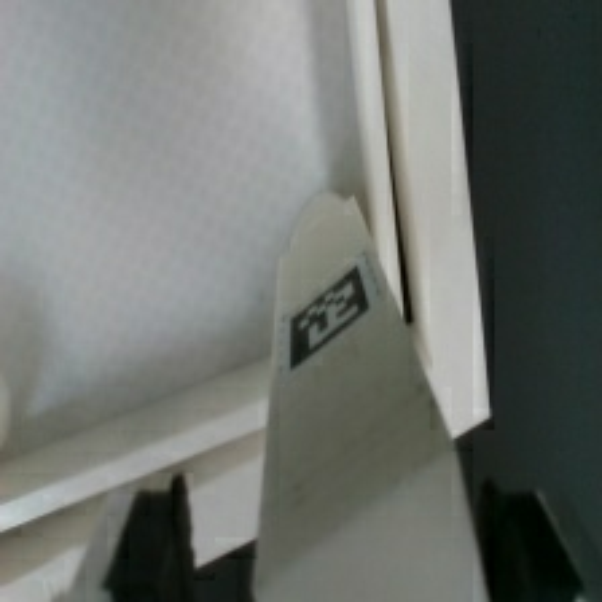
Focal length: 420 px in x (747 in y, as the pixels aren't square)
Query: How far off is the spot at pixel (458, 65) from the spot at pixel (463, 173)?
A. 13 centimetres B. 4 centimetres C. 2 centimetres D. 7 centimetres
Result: B.
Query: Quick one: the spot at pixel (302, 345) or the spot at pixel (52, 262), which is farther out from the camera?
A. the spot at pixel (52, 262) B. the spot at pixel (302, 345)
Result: A.
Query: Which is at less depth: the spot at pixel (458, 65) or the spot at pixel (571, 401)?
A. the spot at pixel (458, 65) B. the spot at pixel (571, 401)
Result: A.
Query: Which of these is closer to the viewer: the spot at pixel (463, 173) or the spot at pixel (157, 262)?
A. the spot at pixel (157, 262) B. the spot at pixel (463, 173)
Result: B.
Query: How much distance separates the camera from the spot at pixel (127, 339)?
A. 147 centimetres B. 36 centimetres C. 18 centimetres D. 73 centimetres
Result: C.
